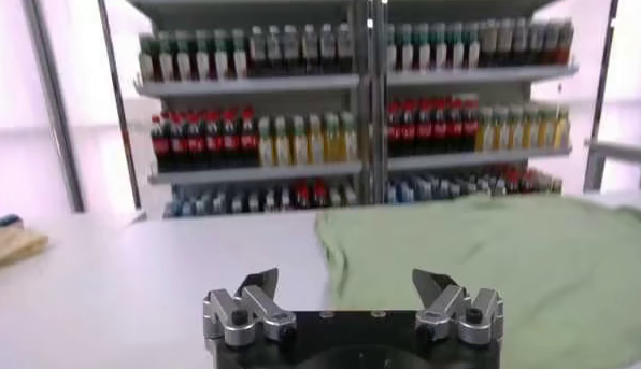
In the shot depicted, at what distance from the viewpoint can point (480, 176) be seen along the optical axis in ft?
5.771

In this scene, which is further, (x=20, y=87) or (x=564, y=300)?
(x=20, y=87)

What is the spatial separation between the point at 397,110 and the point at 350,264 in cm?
117.1

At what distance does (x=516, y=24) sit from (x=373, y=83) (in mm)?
722

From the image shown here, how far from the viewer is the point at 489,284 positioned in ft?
1.435

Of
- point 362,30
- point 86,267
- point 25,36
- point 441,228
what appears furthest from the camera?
point 25,36

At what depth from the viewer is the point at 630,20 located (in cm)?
213.3

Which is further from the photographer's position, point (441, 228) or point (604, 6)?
point (604, 6)

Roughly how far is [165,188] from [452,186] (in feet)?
4.754

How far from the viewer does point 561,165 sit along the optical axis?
209.0 cm

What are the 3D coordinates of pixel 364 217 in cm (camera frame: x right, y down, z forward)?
(8.4, 6.5, 68.5)

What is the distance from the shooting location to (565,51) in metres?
1.578

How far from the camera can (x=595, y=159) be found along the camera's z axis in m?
1.454

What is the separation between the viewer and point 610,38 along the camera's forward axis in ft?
4.691

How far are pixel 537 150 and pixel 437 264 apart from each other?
1.411 metres

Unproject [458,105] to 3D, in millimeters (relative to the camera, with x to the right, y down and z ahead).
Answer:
(623, -353, 1598)

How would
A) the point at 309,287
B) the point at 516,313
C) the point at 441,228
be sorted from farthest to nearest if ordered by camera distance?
the point at 441,228
the point at 309,287
the point at 516,313

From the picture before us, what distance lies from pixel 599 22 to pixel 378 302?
2.537 metres

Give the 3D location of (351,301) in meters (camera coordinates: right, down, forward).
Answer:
(0.036, 0.138, 0.415)

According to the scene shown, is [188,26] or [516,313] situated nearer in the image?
[516,313]

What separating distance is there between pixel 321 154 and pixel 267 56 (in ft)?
1.500

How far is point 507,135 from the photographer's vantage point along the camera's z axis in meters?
1.597

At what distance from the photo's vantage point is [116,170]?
2142 mm
